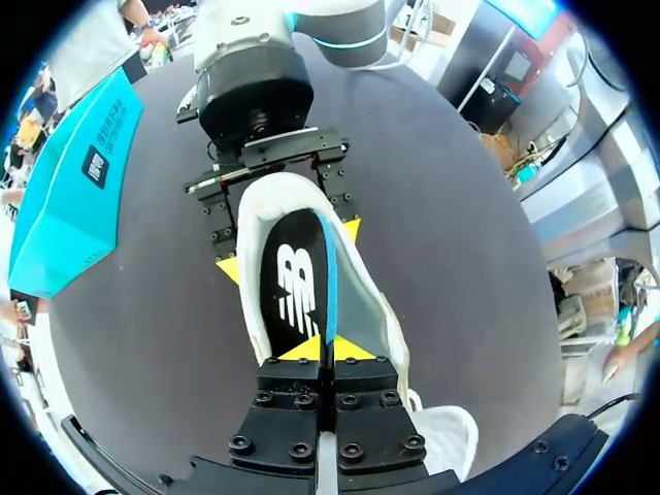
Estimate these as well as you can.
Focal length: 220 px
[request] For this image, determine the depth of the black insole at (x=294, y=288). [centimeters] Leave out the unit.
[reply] 11.9
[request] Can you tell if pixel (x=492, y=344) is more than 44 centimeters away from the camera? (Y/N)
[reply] N
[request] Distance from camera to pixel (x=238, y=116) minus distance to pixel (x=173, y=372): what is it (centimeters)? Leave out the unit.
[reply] -6.9
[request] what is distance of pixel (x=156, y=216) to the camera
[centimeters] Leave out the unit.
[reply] 21.1
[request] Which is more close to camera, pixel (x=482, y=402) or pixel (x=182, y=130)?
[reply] pixel (x=482, y=402)
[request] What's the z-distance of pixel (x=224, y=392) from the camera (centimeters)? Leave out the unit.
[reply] 16.9
